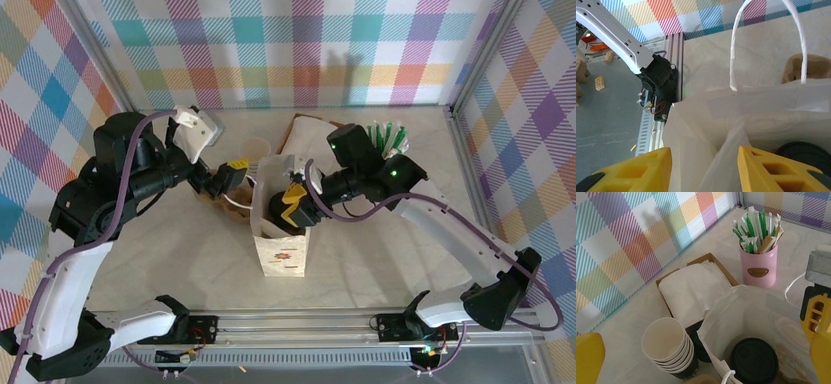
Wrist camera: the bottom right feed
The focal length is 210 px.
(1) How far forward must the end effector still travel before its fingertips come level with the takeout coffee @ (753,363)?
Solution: ~189 millimeters.
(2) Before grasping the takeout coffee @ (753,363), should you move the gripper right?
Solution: Yep.
